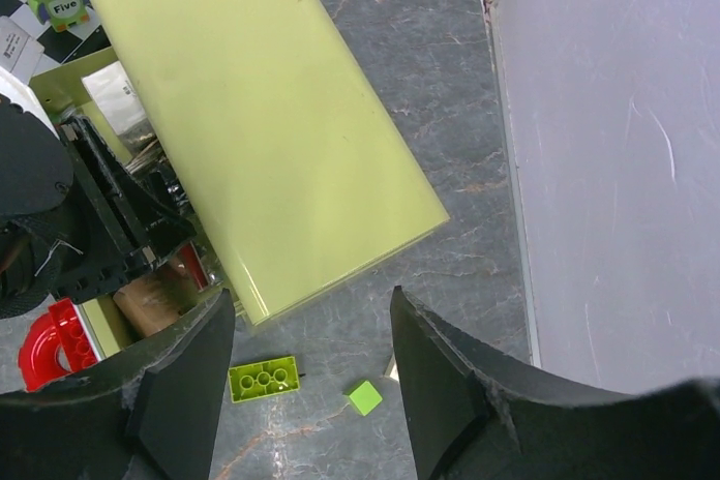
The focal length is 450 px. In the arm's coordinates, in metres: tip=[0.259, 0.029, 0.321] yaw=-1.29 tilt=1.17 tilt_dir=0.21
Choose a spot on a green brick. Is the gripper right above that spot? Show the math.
Green brick: pixel (265, 378)
Spot straight below the gripper: (266, 350)
Gap right in the picture ≈ 0.000 m
Gap up in the picture ≈ -0.027 m
Picture right, in the arm's axes = (cos(yaw), sin(yaw)) = (cos(-1.29), sin(-1.29)) = (0.277, -0.961)
Picture up, in the arm's axes = (-sin(yaw), cos(yaw)) = (0.961, 0.277)
Move = gap right × picture right + gap up × picture up = 0.000 × (0.277, -0.961) + (-0.027) × (0.961, 0.277) = (-0.026, -0.007) m
Goal = tip + move = (0.259, 0.029) + (-0.026, -0.007) = (0.233, 0.022) m
Distance to move = √((-0.026)² + (-0.007)²) = 0.027 m
Lined up (within 0.02 m)? 0.027 ≥ 0.02, so no
